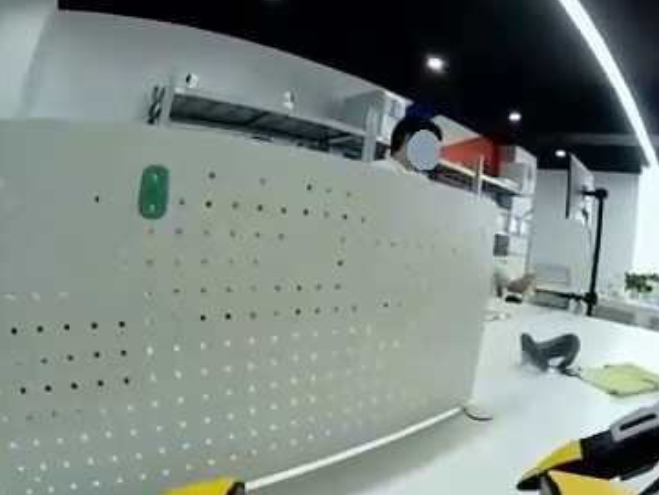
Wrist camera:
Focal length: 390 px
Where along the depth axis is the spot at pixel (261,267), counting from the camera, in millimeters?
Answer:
The depth is 372 millimeters.
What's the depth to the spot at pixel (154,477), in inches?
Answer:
The camera is 12.1 inches from the spot at pixel (154,477).
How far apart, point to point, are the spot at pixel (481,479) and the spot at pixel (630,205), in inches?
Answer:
Somewhere around 227.5 inches.
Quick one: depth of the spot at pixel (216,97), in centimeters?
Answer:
I'd estimate 216.3 centimeters.
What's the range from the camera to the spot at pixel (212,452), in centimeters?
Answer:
It's 34.7 centimeters away.
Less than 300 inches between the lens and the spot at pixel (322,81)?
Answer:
Yes
